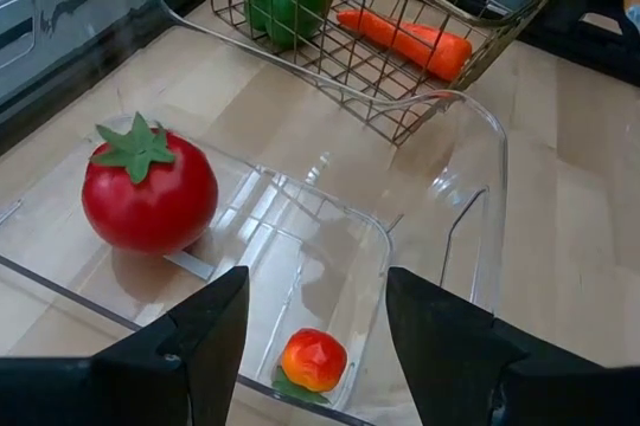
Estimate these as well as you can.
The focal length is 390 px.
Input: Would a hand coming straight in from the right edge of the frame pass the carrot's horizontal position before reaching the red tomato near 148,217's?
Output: yes
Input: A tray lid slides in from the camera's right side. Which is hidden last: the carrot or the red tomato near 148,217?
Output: the red tomato
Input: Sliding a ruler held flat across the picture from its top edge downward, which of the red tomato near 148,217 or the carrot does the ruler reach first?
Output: the carrot
